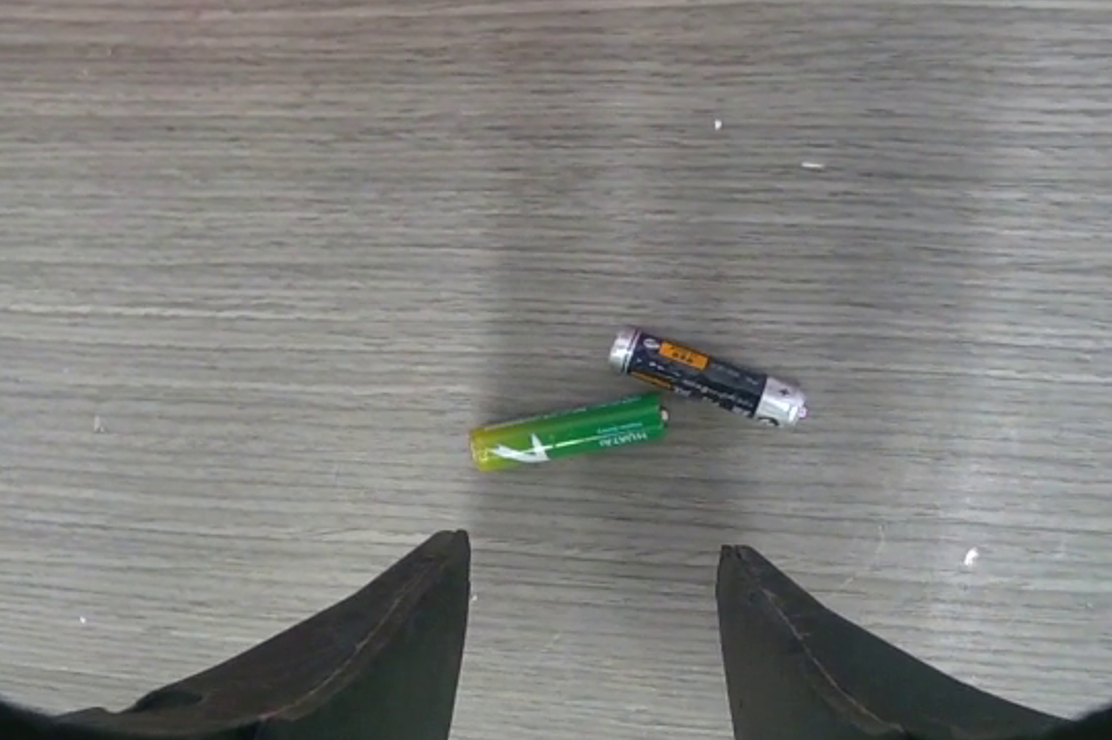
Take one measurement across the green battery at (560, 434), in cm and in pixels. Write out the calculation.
Real span ≈ 4.3 cm
Edge pixels: (471, 452), (665, 414)
Apparent span = √((665 - 471)² + (452 - 414)²) = 198 px
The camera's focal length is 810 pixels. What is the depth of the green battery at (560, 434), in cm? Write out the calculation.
Depth = focal length · real span / apparent span = 810 · 4.3 / 198 = 17.6 cm
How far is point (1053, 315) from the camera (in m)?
0.17
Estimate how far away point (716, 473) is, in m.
0.18
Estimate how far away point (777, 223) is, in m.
0.17
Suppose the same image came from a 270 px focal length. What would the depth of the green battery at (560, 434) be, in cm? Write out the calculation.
Depth = focal length · real span / apparent span = 270 · 4.3 / 198 = 5.9 cm
